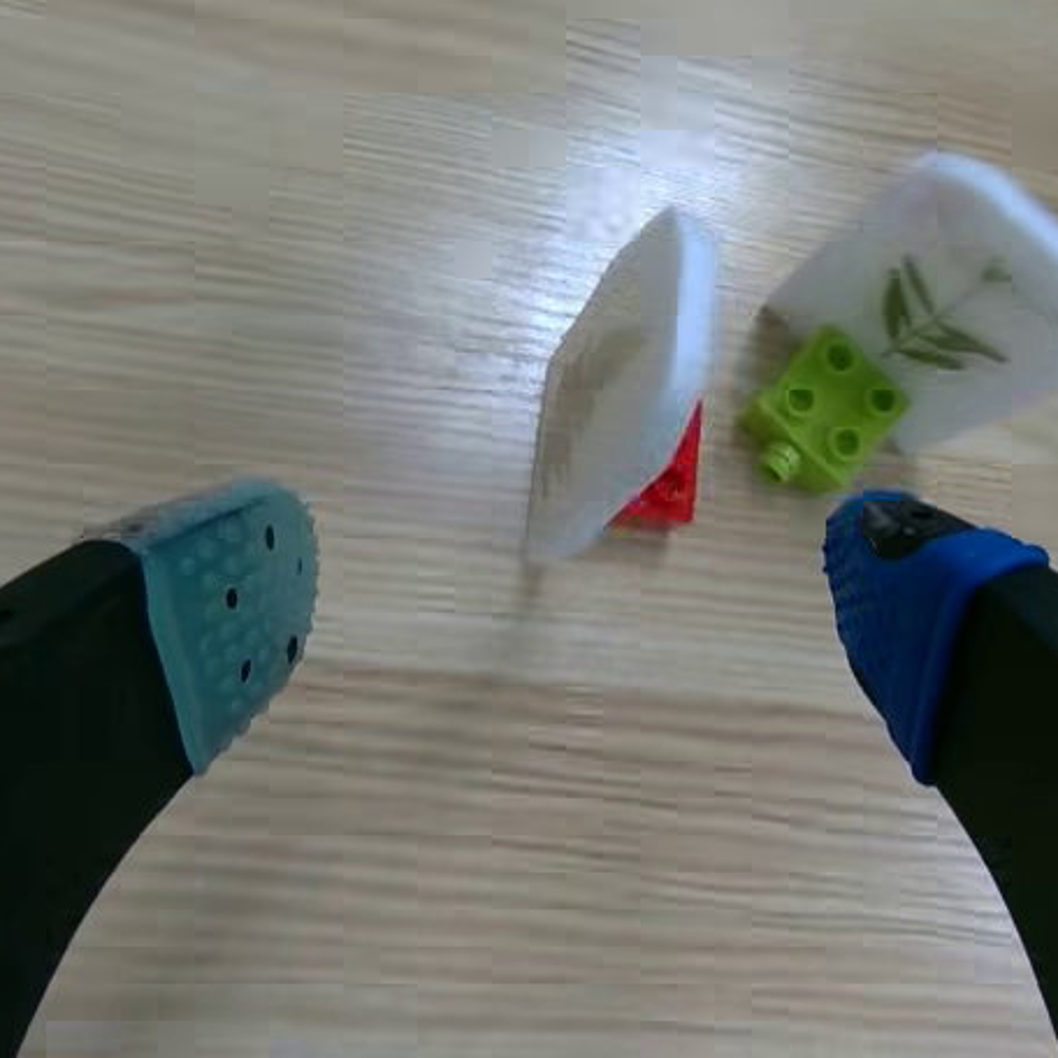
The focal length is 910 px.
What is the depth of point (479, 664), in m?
0.231
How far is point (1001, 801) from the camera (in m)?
0.096
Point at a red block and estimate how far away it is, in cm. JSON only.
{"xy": [669, 502], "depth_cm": 23.3}
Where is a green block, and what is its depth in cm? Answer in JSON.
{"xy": [822, 418], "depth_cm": 24.4}
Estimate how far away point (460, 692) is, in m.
0.229
